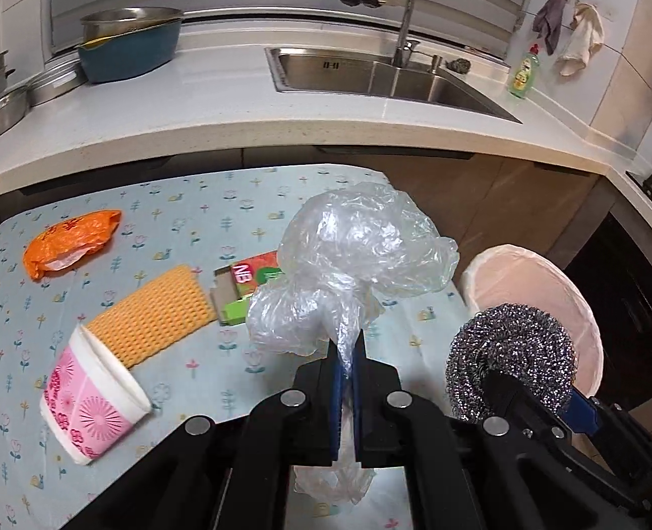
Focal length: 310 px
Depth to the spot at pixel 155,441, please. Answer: 0.181 metres.
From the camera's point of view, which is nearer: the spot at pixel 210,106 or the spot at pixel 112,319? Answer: The spot at pixel 112,319.
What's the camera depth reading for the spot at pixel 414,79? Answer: 0.788 metres.
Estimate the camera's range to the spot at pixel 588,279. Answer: 0.776 metres.
